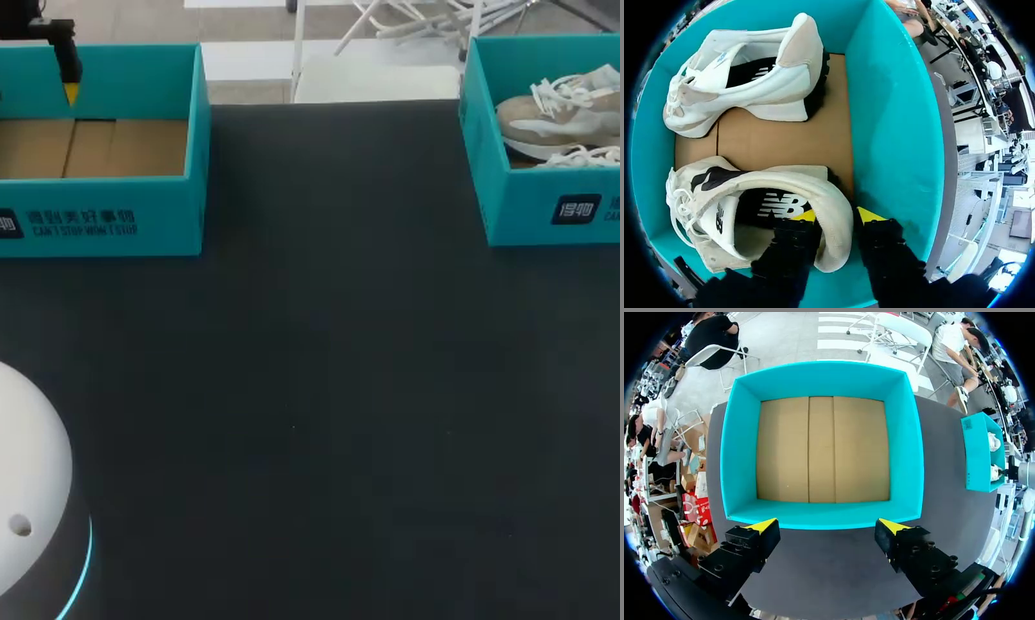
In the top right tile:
[request] I want to know how far the teal cardboard shoebox located at column 893, row 129 is from the spot at column 893, row 60. In cm, please. Answer in a sentence.
[reply] The real-world distance between the teal cardboard shoebox located at column 893, row 129 and the spot at column 893, row 60 is approximately 5.8 cm.
[request] I need the actual distance from the spot at column 781, row 49 to the spot at column 894, row 95, not the on-screen one. In cm, please. Answer in a sentence.
[reply] The spot at column 781, row 49 and the spot at column 894, row 95 are 9.1 cm apart.
[request] The spot at column 894, row 95 closer than 22 cm to the lens?
[reply] Yes.
[request] Give me the depth of the teal cardboard shoebox located at column 893, row 129. In cm, please. Answer in a sentence.
[reply] Measured from the camera, the teal cardboard shoebox located at column 893, row 129 is 9.8 cm away.
[request] From where this photo was taken, how far away is the spot at column 781, row 49? In cm, please. Answer in a sentence.
[reply] The distance from the camera to the spot at column 781, row 49 is 6.3 cm.
[request] Which has the larger depth value, the spot at column 815, row 57 or the spot at column 937, row 105? Answer in a sentence.
[reply] Measured from the camera, the farther of the spot at column 815, row 57 and the spot at column 937, row 105 is the spot at column 815, row 57.
